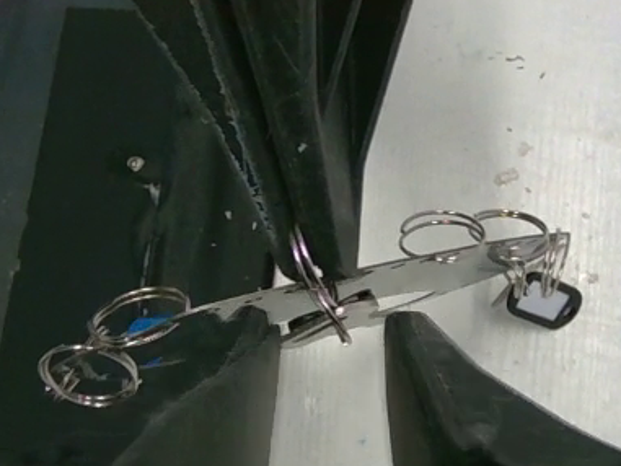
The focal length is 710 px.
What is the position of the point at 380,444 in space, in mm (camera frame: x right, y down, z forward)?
(33, 98, 327)

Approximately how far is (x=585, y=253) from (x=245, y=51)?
0.242 meters

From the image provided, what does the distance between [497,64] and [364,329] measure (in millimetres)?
150

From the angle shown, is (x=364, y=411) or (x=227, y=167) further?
(x=227, y=167)

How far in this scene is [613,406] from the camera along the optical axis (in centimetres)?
31.2

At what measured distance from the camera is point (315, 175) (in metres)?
0.144

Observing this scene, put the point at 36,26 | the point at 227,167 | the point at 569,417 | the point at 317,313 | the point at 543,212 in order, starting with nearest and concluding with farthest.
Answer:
the point at 317,313 → the point at 569,417 → the point at 543,212 → the point at 227,167 → the point at 36,26

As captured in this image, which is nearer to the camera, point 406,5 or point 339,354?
point 406,5

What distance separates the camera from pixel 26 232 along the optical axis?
379mm

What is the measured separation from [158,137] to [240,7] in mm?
252

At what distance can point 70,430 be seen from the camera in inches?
13.92

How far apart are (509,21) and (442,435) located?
12.61 inches

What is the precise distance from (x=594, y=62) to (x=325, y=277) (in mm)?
253

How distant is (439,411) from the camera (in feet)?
0.290

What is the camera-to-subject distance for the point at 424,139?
354 mm

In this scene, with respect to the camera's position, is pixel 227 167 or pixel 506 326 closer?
pixel 506 326

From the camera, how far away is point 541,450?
7.4cm

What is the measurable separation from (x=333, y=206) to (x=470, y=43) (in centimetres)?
24.4

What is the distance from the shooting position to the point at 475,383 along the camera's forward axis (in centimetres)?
10.1

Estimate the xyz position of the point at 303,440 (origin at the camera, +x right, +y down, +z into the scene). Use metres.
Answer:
(-0.003, 0.098, 0.334)

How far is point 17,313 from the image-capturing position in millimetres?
370

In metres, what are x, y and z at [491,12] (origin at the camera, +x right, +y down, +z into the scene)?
(0.094, -0.114, 0.362)

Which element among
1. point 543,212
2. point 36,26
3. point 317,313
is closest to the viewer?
point 317,313
